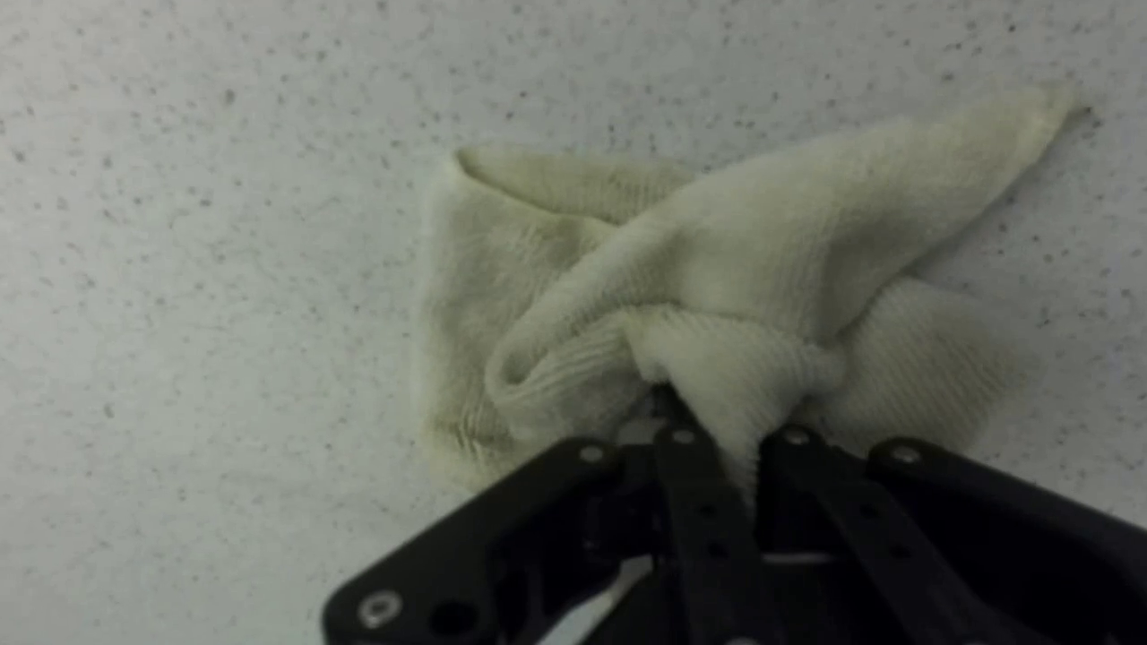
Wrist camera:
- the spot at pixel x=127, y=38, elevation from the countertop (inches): 0.0
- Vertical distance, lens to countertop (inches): 5.7
